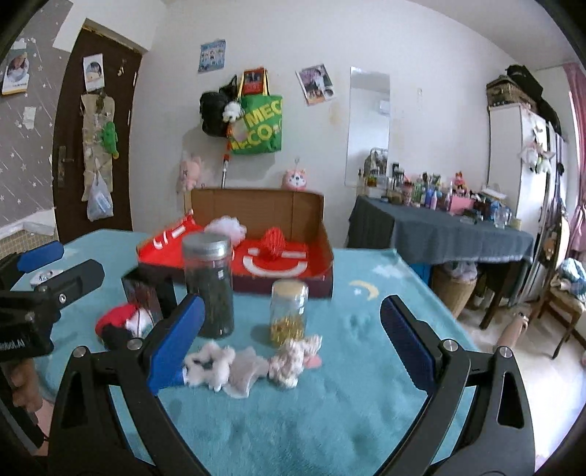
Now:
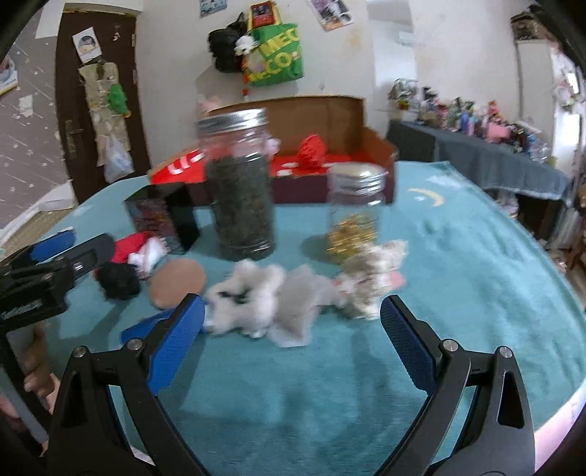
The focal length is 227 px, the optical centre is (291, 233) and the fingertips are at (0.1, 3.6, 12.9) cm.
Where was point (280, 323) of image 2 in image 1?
[231, 383]
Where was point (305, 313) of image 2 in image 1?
[247, 379]
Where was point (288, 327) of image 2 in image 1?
[236, 386]
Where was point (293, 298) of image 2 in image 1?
[240, 369]
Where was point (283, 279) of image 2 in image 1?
[235, 356]
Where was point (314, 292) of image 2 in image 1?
[254, 367]
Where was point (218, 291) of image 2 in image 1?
[192, 358]
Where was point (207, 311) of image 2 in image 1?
[185, 371]
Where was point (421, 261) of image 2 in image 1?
[339, 348]
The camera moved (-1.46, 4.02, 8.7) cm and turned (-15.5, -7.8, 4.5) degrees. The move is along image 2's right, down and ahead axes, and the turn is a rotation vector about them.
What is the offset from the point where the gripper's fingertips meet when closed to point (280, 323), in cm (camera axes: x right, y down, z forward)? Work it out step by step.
In image 1: (231, 383)
Lens distortion: too large to triangulate
Depth by eye: about 13.5 cm
Right of the camera: about -0.7 cm
Down from the camera: about 5.6 cm
Offset = (right, down, depth) - fingertips = (-0.7, 5.6, 13.5) - (0.1, 3.6, 12.9) = (-0.8, 2.0, 0.6) cm
Would closing now pinch that exact spot? no
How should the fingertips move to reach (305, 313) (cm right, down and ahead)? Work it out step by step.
In image 1: (247, 379)
Lens distortion: too large to triangulate
Depth by eye: about 13.0 cm
Right of the camera: about 0.8 cm
Down from the camera: about 4.8 cm
Offset = (right, down, depth) - fingertips = (0.8, 4.8, 13.0) - (0.1, 3.6, 12.9) = (0.7, 1.2, 0.1) cm
Would closing now pinch that exact spot? maybe
